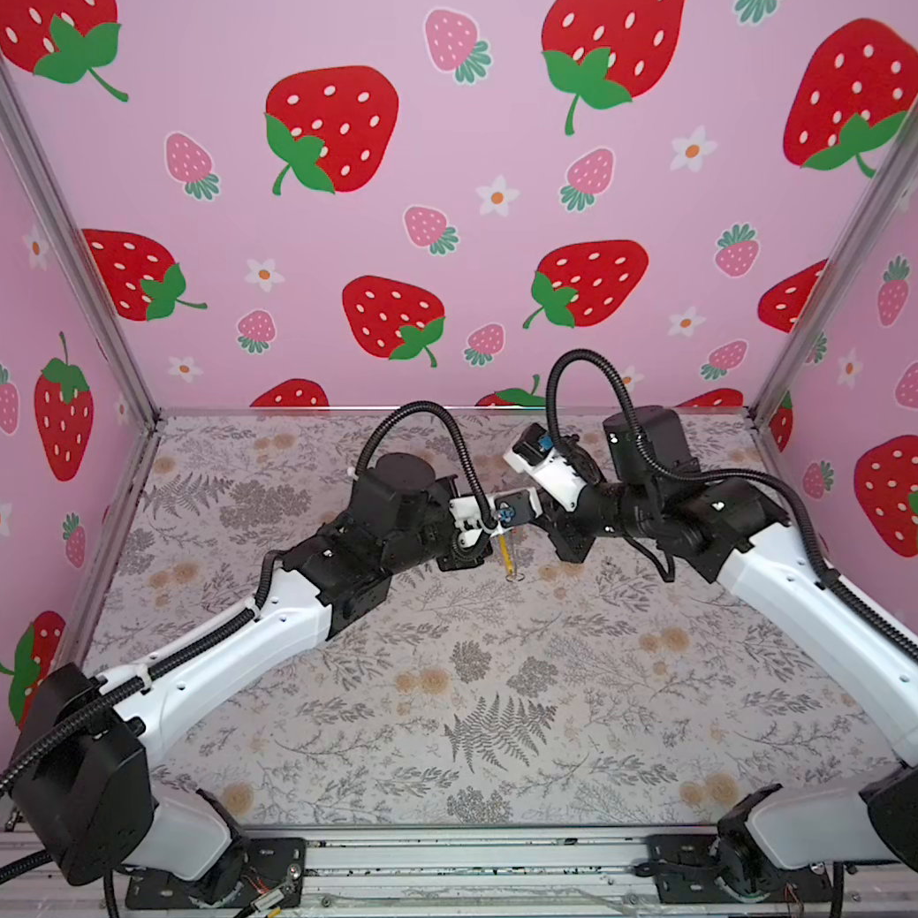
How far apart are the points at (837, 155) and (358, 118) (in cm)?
67.5
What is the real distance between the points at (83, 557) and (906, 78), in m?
1.363
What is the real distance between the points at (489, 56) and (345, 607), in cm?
71.2
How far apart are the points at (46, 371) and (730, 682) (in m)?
1.082
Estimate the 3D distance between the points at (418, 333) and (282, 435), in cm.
31.8
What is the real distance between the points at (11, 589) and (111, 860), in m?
0.512
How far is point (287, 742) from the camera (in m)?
0.859
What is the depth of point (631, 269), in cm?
104.1
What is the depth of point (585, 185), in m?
0.947
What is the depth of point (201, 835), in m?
0.608
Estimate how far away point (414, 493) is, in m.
0.582
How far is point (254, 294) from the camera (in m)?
1.078
